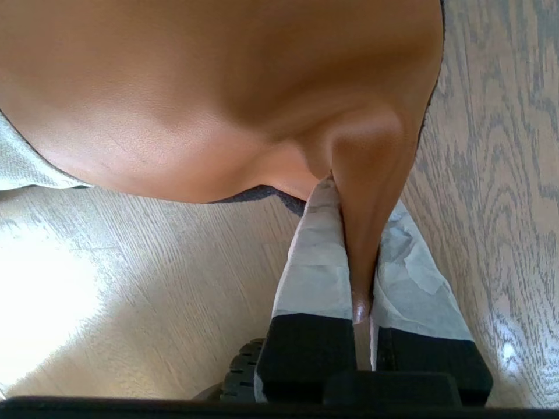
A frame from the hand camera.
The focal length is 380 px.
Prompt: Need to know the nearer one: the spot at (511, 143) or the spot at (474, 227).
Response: The spot at (511, 143) is closest.

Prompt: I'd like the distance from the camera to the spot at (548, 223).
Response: Somewhere near 298 mm.

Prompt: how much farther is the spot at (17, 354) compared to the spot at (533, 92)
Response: Estimated 737 mm.

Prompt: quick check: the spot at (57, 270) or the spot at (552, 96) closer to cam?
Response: The spot at (552, 96), it seems.

